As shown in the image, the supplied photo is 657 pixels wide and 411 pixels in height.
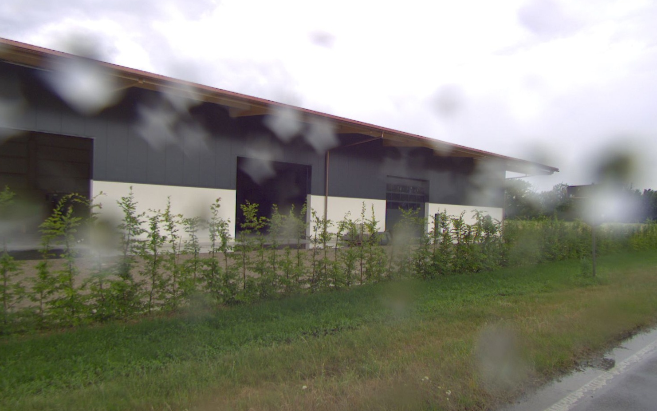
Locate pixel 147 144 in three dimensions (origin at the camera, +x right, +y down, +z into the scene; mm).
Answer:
(-9451, -3066, 22708)

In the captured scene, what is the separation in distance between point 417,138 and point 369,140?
4956mm

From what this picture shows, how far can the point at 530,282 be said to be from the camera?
12.2 meters

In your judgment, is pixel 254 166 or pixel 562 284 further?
pixel 254 166

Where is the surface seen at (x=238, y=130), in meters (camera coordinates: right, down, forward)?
(-5.46, -4.32, 26.40)

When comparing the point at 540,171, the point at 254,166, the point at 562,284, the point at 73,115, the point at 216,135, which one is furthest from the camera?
the point at 254,166

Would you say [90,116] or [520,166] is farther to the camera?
[520,166]

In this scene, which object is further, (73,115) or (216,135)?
(216,135)

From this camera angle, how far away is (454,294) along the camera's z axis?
33.6ft

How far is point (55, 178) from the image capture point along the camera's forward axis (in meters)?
38.6

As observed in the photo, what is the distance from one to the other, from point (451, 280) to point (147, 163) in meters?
17.4

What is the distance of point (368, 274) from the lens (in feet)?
34.0

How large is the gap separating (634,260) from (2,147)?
4455 centimetres

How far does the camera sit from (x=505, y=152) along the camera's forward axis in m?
38.3

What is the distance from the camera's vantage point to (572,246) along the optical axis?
62.1ft

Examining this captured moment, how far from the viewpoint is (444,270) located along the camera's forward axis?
12009mm

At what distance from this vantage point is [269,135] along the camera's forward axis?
28.0 m

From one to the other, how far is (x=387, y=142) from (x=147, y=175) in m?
19.2

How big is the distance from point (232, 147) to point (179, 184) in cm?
406

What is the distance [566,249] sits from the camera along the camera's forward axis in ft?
59.5

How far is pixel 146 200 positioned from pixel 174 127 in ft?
13.5

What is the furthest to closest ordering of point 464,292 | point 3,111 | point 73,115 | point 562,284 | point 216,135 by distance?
point 216,135 → point 73,115 → point 3,111 → point 562,284 → point 464,292

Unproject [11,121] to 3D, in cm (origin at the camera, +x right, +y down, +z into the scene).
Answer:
(-1380, -352, 1869)
